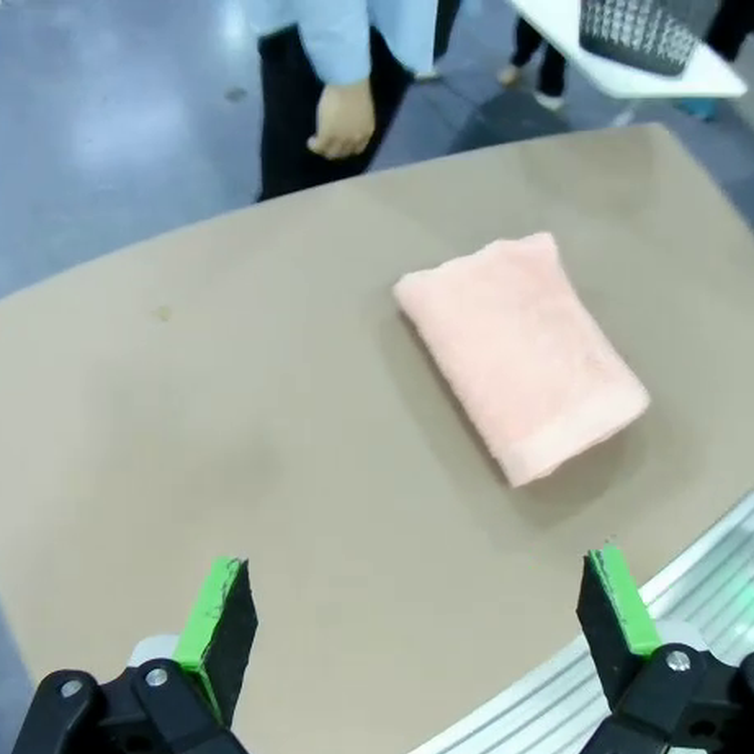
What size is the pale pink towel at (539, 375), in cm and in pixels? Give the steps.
Physical size: about 23.7 cm
Opposite edges: (467, 257), (584, 448)
Size in pixels = sqrt((584 - 467)^2 + (448 - 257)^2) = 224 px
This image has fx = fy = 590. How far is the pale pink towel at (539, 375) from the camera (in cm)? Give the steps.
Distance from the camera = focal length * physical size / size in pixels = 590 * 23.7 / 224 = 62.4 cm
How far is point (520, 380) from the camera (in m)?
0.586
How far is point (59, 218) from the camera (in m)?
1.510
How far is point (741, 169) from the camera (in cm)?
271.3
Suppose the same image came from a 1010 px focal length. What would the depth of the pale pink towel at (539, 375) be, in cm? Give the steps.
Distance from the camera = focal length * physical size / size in pixels = 1010 * 23.7 / 224 = 106.9 cm
